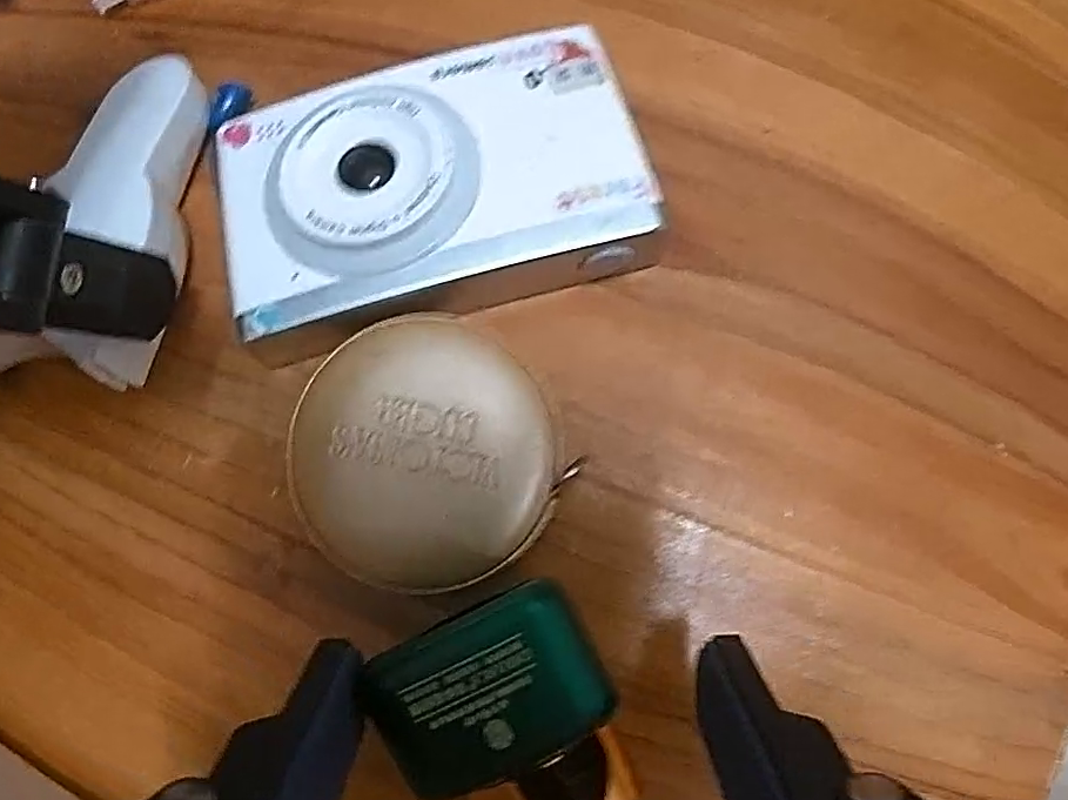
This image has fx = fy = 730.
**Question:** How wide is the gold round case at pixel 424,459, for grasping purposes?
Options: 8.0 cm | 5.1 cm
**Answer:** 5.1 cm

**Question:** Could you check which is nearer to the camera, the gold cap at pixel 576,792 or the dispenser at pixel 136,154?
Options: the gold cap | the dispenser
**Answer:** the gold cap

